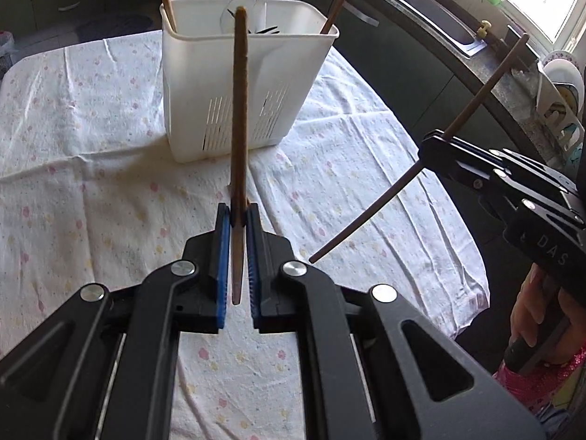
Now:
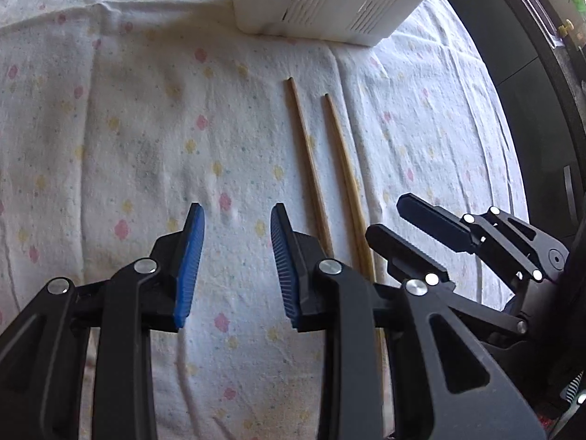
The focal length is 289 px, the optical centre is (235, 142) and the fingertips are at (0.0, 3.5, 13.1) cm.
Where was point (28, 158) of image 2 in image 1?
[55, 271]
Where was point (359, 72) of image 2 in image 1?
[267, 170]
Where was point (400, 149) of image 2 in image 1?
[309, 216]
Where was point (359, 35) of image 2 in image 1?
[262, 141]
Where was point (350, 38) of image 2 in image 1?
[256, 145]
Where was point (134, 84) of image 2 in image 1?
[114, 214]
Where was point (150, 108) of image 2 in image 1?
[128, 229]
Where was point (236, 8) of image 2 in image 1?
[170, 145]
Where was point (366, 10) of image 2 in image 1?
[259, 126]
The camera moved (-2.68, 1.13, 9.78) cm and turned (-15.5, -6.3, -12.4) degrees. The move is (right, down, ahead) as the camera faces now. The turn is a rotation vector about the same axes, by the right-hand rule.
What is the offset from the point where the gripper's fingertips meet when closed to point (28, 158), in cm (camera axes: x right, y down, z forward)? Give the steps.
Same point in image 1: (55, 271)
Lens distortion: too large to triangulate
Depth ≈ 14.5 cm
Right of the camera ≈ -12.8 cm
Down from the camera ≈ 1.0 cm
Offset = (right, down, depth) − fingertips = (-12.8, 1.0, 14.5) − (0.0, 3.5, 13.1) = (-12.8, -2.5, 1.4) cm
Between the fingers? no
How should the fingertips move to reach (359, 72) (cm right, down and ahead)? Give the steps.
Same point in image 1: (267, 170)
Lens distortion: too large to triangulate
Depth ≈ 21.0 cm
Right of the camera ≈ 9.8 cm
Down from the camera ≈ -5.5 cm
Offset = (right, down, depth) − fingertips = (9.8, -5.5, 21.0) − (0.0, 3.5, 13.1) = (9.8, -9.0, 7.9) cm
Between the fingers? no
